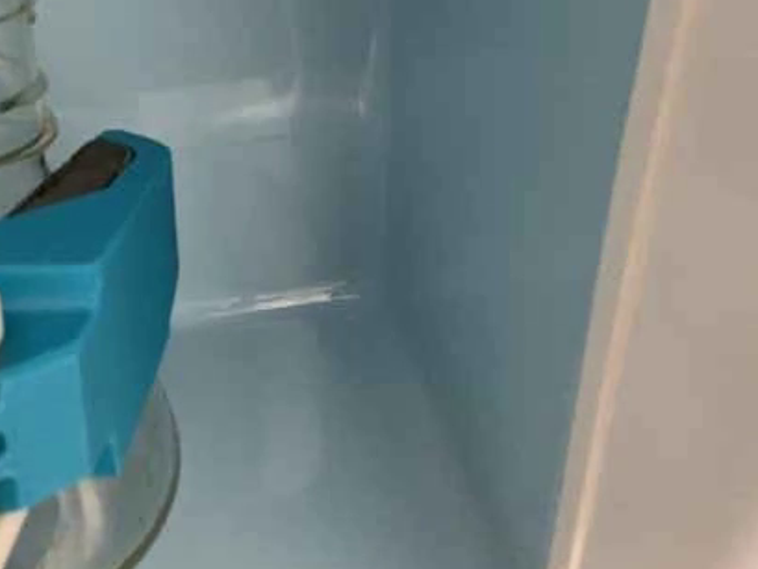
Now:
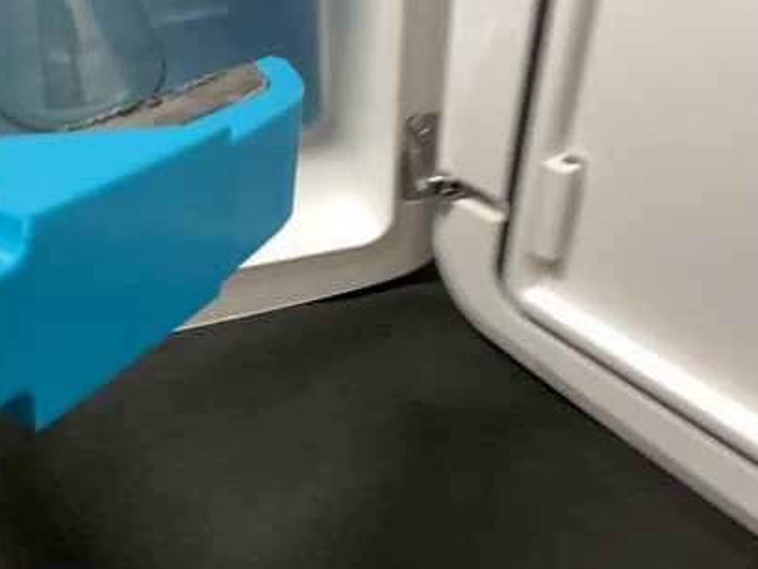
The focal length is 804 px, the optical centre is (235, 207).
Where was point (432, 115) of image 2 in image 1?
out of view
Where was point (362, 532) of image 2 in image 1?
out of view
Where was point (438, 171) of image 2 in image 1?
out of view
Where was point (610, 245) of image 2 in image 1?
out of view
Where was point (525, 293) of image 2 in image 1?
out of view
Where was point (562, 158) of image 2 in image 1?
out of view
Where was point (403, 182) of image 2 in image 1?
out of view
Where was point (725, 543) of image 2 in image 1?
out of view
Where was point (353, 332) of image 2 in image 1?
out of view
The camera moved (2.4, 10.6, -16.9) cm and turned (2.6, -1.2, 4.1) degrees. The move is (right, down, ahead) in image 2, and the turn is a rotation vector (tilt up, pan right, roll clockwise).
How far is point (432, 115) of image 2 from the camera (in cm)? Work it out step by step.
In image 1: out of view, so can't triangulate
Depth by eye ~ 25.8 cm
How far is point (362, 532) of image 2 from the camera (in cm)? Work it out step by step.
In image 1: out of view, so can't triangulate
Depth by eye ~ 23.5 cm
